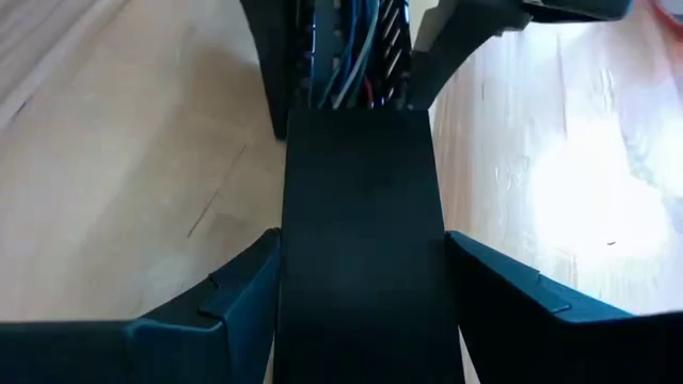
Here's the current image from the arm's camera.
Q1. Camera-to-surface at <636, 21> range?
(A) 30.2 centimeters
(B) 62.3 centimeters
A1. A

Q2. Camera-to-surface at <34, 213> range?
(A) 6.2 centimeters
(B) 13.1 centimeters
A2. B

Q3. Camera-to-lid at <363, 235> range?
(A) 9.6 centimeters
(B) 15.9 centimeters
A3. A

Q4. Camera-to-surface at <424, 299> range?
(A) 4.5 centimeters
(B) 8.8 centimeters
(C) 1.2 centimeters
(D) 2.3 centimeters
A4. B

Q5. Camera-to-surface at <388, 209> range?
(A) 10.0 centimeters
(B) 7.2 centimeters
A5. A

